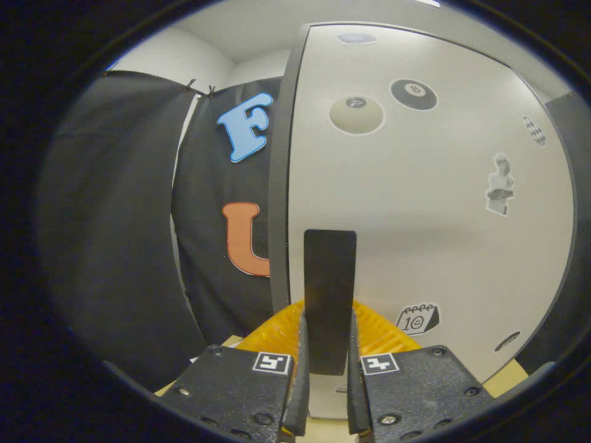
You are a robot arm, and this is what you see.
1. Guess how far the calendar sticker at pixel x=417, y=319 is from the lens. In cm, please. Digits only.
12.8
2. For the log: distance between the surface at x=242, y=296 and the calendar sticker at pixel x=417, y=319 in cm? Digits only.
69.4
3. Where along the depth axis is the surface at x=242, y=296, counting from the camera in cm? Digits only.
70.4
